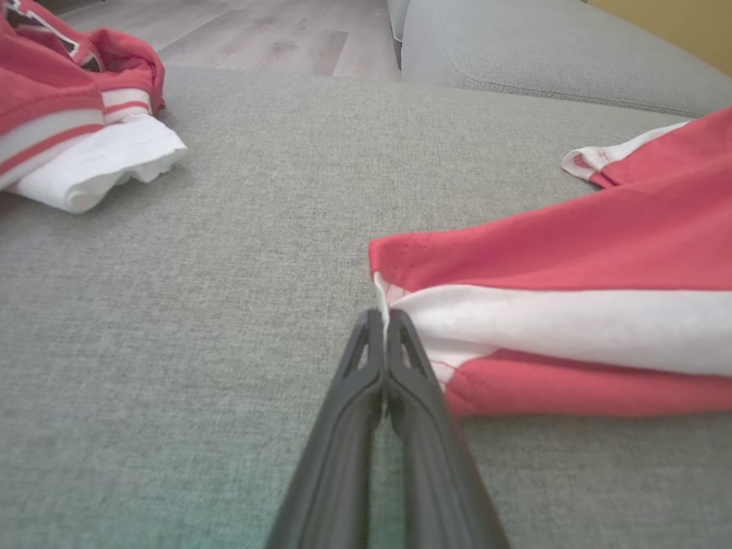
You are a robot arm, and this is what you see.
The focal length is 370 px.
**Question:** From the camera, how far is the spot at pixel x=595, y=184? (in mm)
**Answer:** 188mm

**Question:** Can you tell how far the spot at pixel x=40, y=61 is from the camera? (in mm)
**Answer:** 156mm

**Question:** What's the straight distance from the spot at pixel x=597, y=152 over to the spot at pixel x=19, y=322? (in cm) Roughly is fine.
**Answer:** 26cm

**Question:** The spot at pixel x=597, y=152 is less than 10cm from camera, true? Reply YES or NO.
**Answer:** NO

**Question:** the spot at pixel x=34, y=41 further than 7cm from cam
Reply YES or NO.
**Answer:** YES

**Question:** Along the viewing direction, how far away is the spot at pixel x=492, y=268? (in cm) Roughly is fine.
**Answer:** 12cm

